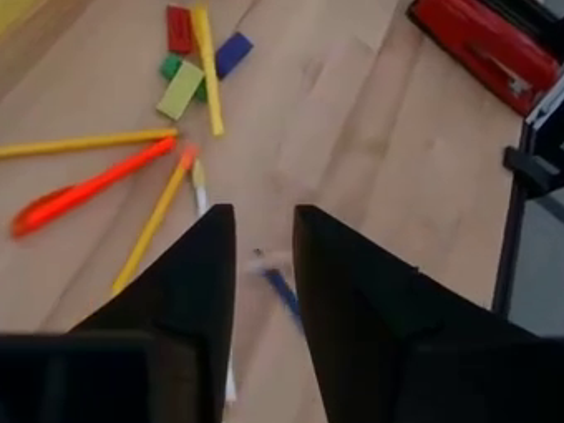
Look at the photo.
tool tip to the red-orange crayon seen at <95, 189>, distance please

about 29.0 cm

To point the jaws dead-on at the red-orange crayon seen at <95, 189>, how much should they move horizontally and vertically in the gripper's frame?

left 10.1 cm and down 10.7 cm

